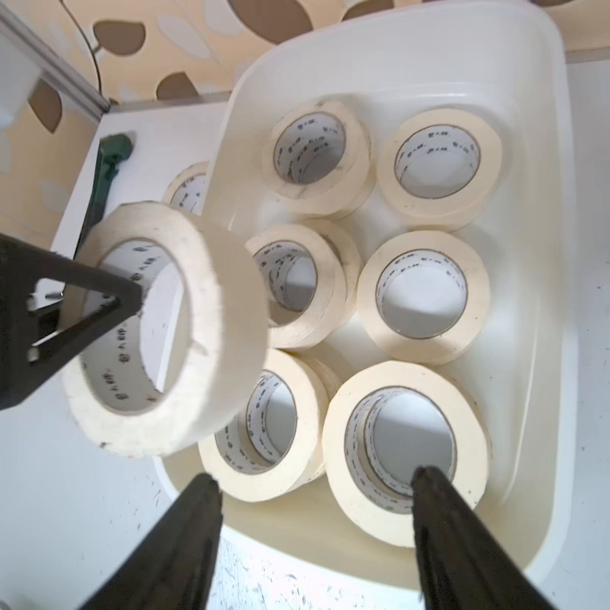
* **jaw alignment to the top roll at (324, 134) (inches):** 1 right; 3 up
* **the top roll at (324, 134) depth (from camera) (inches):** 15
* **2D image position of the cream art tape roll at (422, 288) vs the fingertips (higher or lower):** higher
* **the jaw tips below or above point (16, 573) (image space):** above
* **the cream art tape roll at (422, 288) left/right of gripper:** right
